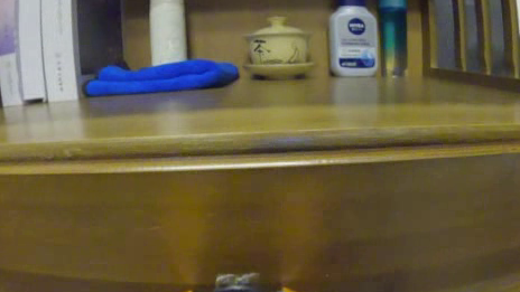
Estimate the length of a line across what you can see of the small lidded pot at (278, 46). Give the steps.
Real size ≈ 7.1 cm
Edge pixels: (247, 47), (310, 49)
Size in pixels = √((310 − 247)² + (49 − 47)²) = 63 px
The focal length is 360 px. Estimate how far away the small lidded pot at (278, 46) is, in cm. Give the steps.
Depth = focal length × real size / size in pixels = 360 × 7.1 / 63 = 40.6 cm
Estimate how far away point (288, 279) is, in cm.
13.8
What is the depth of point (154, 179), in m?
0.13
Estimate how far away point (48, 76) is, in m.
0.32
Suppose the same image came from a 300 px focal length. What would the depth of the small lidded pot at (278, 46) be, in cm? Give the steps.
Depth = focal length × real size / size in pixels = 300 × 7.1 / 63 = 33.8 cm
